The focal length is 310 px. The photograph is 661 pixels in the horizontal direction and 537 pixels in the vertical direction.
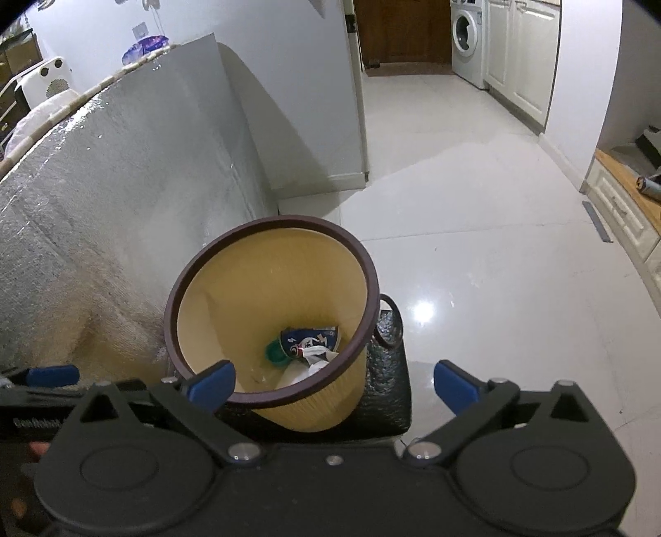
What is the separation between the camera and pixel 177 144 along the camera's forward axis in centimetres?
49.9

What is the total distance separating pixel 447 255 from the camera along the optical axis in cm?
96.5

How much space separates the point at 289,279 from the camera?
0.466m

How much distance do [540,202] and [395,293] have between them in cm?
79.7

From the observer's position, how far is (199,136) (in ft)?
1.925

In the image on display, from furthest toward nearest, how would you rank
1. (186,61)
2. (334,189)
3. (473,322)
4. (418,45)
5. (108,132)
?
(418,45) > (334,189) > (473,322) > (186,61) > (108,132)

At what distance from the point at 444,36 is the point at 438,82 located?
0.757 metres

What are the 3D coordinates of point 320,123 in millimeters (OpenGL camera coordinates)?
(-61, 585, -991)

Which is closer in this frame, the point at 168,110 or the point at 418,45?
the point at 168,110

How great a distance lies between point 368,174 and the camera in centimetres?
127.1

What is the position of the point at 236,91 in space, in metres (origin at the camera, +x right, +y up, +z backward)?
(-0.333, 0.647, -0.834)

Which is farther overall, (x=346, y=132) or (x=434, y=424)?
(x=346, y=132)

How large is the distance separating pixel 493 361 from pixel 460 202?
2.129 ft

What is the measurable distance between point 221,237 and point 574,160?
157.4cm

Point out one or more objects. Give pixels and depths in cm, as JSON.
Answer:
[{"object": "foil-faced panel", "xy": [124, 198], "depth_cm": 36.4}, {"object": "yellow brown-rimmed bin", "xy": [289, 289], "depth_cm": 48.1}, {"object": "black textured block", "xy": [388, 396], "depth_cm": 49.4}, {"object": "can", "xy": [310, 341], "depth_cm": 49.5}, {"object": "round lid", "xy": [274, 354], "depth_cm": 54.2}, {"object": "washing machine", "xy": [466, 41], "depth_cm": 172.0}]

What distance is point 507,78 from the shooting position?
144.5 cm

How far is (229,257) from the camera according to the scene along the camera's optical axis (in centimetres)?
40.0

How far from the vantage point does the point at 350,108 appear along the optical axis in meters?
0.951
